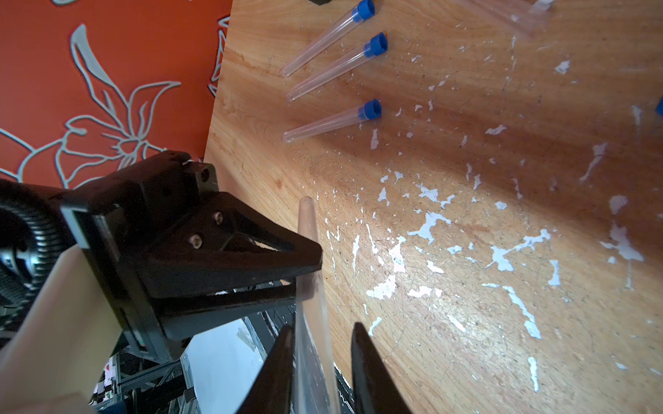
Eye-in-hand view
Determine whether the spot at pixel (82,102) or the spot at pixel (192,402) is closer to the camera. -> The spot at pixel (82,102).
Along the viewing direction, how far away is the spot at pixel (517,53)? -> Approximately 16.3 cm.
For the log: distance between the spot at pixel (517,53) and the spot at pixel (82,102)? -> Approximately 69.3 cm.
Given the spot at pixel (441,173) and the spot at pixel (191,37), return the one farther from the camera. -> The spot at pixel (191,37).
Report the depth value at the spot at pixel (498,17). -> Approximately 17.0 cm.
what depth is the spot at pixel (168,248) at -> Approximately 10.8 cm.
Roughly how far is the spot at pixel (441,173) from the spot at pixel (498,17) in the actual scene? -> Approximately 10.7 cm.
